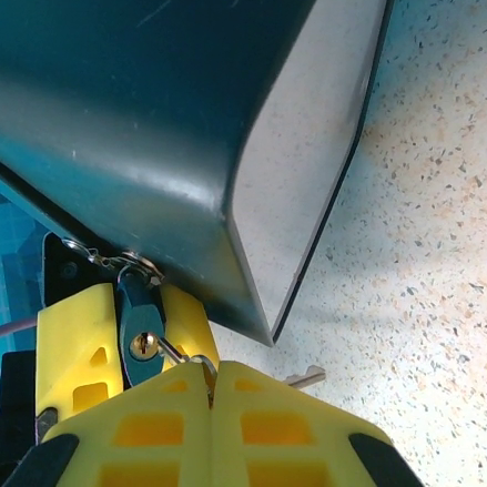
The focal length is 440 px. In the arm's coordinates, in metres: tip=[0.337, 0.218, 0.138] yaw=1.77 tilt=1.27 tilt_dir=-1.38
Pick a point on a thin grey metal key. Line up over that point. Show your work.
Thin grey metal key: at (170, 348)
Spot straight below the gripper: right of the image
Offset right in the image: about -0.028 m
Offset up in the image: about -0.014 m
Image right, in the arm's axes = (cos(yaw), sin(yaw)) = (cos(1.77), sin(1.77)) = (-0.198, 0.980)
Image up, in the arm's axes = (-sin(yaw), cos(yaw)) = (-0.980, -0.198)
Move = offset right * image right + offset up * image up = -0.028 * (-0.198, 0.980) + (-0.014) * (-0.980, -0.198) = (0.019, -0.025) m
Goal = tip + move = (0.337, 0.218) + (0.019, -0.025) = (0.356, 0.193) m
Distance to move = sqrt(0.019^2 + (-0.025)^2) = 0.031 m
Lined up already (within 0.02 m)? 0.031 >= 0.02, so no
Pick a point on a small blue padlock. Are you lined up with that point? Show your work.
Small blue padlock: at (140, 318)
Spot straight below the gripper: right of the image
Offset right in the image: about -0.032 m
Offset up in the image: about -0.004 m
Image right, in the arm's axes = (cos(yaw), sin(yaw)) = (cos(1.77), sin(1.77)) = (-0.198, 0.980)
Image up, in the arm's axes = (-sin(yaw), cos(yaw)) = (-0.980, -0.198)
Move = offset right * image right + offset up * image up = -0.032 * (-0.198, 0.980) + (-0.004) * (-0.980, -0.198) = (0.010, -0.031) m
Goal = tip + move = (0.337, 0.218) + (0.010, -0.031) = (0.347, 0.187) m
Distance to move = sqrt(0.010^2 + (-0.031)^2) = 0.033 m
Lined up (within 0.02 m)? 0.033 >= 0.02, so no
